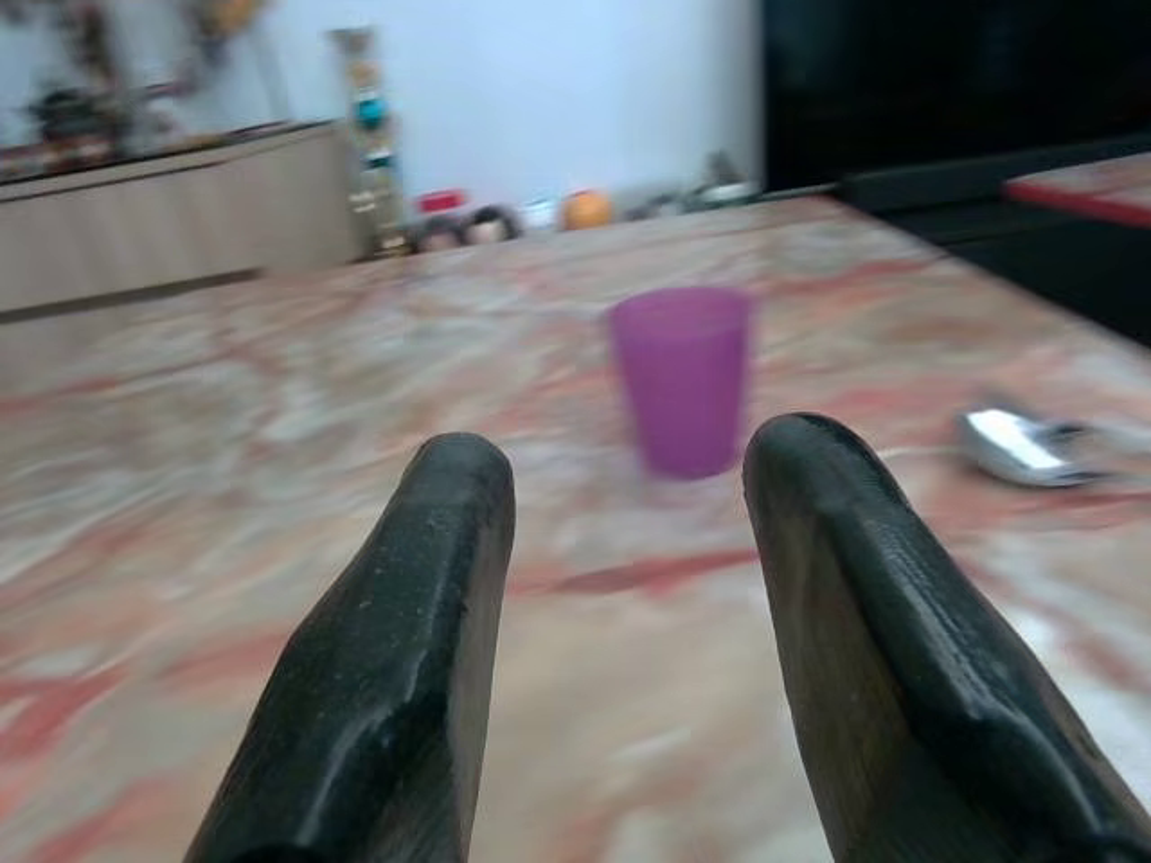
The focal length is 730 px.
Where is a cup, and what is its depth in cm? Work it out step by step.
Location: (682, 378)
Endpoints: (621, 382), (747, 382)
Apparent span = 747 − 621 = 126 px
True span ≈ 6.1 cm
Distance = focal length × true span / apparent span = 730 × 6.1 / 126 = 35.3 cm
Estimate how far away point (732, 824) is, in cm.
20.2
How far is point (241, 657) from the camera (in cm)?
29.9
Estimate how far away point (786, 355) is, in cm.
48.4
